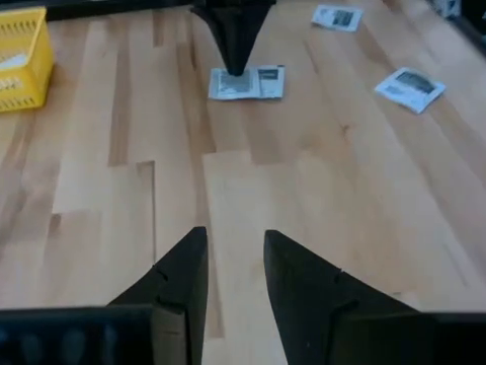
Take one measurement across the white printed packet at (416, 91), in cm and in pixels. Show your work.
Actual size ≈ 4.9 cm
Edges: (388, 77), (433, 100)
Apparent size = √((433 - 388)² + (100 - 77)²) = 51 px
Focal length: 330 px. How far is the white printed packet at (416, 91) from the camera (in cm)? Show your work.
Depth = focal length · actual size / apparent size = 330 · 4.9 / 51 = 31.7 cm
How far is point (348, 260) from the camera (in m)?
0.233
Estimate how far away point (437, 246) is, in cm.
23.4
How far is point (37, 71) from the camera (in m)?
0.335
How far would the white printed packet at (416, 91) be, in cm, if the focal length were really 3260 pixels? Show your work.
Depth = focal length · actual size / apparent size = 3260 · 4.9 / 51 = 313.2 cm
